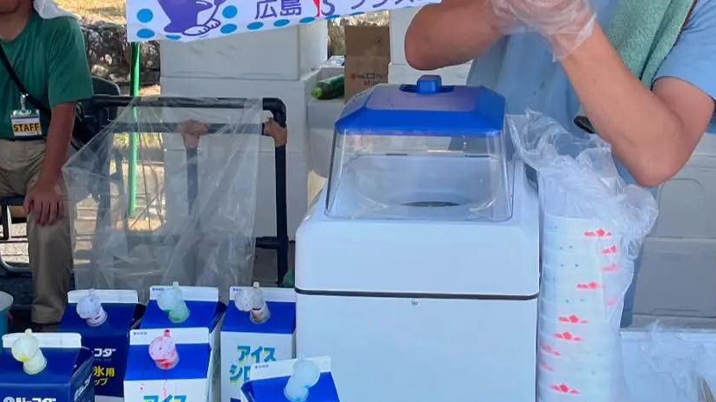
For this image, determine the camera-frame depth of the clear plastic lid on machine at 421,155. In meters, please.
1.594 m
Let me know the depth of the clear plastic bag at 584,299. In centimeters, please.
135.5 cm
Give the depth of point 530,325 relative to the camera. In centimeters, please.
134.2 cm
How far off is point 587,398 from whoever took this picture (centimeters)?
136.8 cm
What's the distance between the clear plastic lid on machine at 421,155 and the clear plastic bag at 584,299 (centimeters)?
31.8 cm
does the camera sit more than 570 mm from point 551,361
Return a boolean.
true
